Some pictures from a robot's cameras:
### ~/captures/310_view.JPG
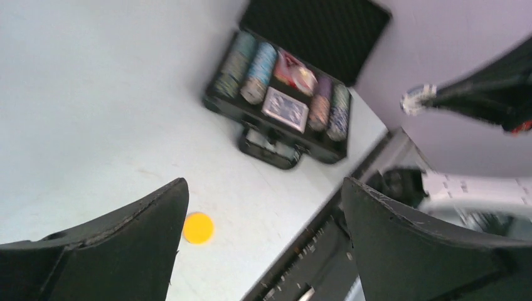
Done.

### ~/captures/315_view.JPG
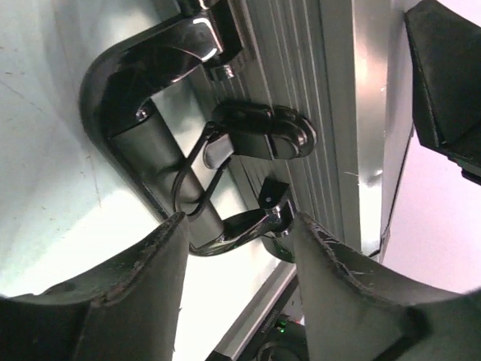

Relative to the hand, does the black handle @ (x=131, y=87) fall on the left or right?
Left.
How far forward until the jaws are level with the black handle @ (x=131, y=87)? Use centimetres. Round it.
2 centimeters.
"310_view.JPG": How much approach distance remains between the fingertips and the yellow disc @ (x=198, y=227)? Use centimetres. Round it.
11 centimeters.
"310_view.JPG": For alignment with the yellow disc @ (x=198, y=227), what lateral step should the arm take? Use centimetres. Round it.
Left by 11 centimeters.
